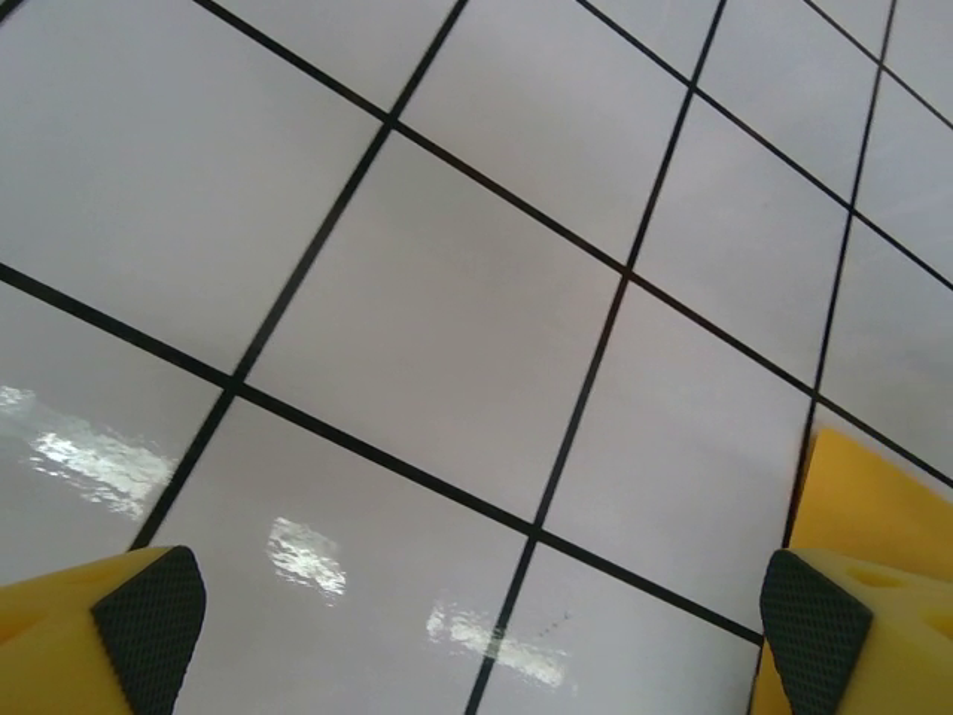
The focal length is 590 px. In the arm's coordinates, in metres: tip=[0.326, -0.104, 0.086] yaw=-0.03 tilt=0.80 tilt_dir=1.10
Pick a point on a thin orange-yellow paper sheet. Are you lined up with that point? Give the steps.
Thin orange-yellow paper sheet: pixel (861, 510)
Where the gripper would land if it went straight down: (366, 544)
Offset right in the image ≈ 0.202 m
Offset up in the image ≈ 0.009 m
Image right, in the arm's axes = (cos(yaw), sin(yaw)) = (cos(-0.03), sin(-0.03)) = (1.000, -0.030)
Image up, in the arm's axes = (-sin(yaw), cos(yaw)) = (0.030, 1.000)
Move = offset right * image right + offset up * image up = 0.202 * (1.000, -0.030) + 0.009 * (0.030, 1.000) = (0.202, 0.003) m
New position = tip + move = (0.326, -0.104) + (0.202, 0.003) = (0.528, -0.101) m
Distance to move = sqrt(0.202^2 + 0.003^2) = 0.202 m
Lined up (within 0.02 m)? 0.202 >= 0.02, so no
